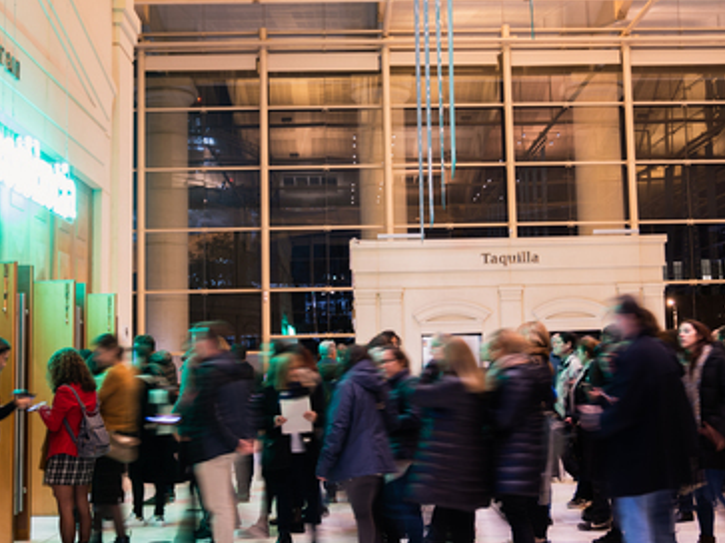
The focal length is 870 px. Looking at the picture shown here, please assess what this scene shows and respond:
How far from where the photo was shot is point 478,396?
4.65m

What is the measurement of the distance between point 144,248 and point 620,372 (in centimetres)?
1558

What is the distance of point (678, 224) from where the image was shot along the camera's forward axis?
1861 cm

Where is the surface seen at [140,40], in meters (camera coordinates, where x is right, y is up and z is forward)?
(-4.82, 5.02, 19.05)

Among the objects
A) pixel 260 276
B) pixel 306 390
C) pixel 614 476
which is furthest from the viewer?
pixel 260 276

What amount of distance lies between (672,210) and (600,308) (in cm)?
537

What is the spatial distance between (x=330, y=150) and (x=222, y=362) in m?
14.1

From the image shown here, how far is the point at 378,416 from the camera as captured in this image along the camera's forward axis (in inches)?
205

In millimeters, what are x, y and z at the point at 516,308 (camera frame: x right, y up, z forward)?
(2571, -618, 14441)

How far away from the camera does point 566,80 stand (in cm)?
1912

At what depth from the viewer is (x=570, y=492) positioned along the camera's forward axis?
9.24 meters

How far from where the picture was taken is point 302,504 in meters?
6.99

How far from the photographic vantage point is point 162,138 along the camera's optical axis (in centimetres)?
1896

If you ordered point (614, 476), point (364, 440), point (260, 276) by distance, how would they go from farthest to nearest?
1. point (260, 276)
2. point (364, 440)
3. point (614, 476)

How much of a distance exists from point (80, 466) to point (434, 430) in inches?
92.6

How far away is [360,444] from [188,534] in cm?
179

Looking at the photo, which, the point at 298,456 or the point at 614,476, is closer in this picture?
the point at 614,476

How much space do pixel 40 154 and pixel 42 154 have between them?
0.15 m

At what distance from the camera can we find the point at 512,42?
18761 mm

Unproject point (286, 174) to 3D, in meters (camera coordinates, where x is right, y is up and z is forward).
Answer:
(-1.63, 2.09, 18.83)

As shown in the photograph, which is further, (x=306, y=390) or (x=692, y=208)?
(x=692, y=208)

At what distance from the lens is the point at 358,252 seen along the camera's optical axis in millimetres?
14329

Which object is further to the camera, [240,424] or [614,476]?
[240,424]
